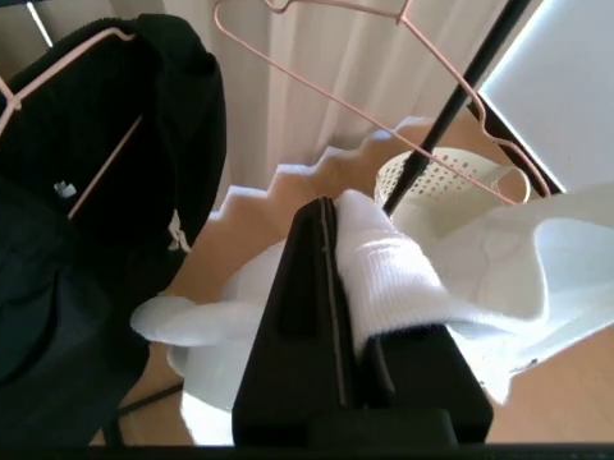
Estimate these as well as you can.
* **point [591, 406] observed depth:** 1.3 m
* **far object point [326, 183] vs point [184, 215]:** Point [326, 183]
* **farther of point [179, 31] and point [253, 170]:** Point [253, 170]
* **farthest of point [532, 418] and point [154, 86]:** Point [532, 418]
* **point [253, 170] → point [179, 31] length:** 1.0 m
